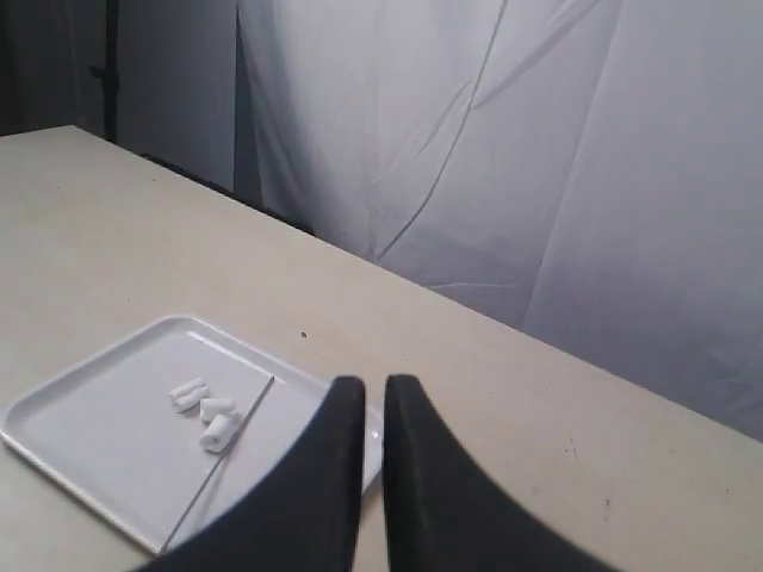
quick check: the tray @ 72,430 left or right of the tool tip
Should be left.
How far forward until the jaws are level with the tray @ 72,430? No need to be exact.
Close to 28 cm.
